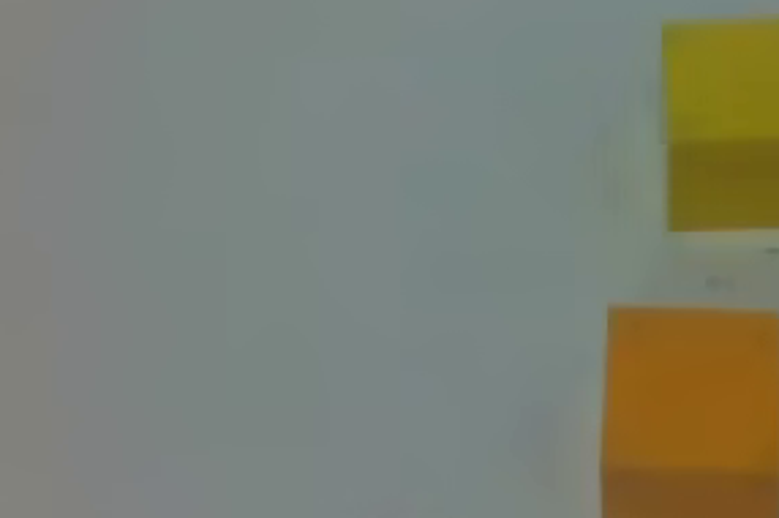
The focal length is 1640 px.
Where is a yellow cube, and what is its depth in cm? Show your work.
Position in the image: (747, 107)
Opposite edges: (743, 21), (751, 228)
Apparent span = sqrt((751 - 743)^2 + (228 - 21)^2) = 207 px
Actual span: about 5.4 cm
Distance from the camera = focal length * actual span / apparent span = 1640 * 5.4 / 207 = 42.8 cm
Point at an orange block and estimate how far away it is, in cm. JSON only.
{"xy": [693, 467], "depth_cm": 35.5}
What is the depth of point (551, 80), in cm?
46.8
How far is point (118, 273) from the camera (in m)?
0.429
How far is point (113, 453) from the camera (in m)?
0.398
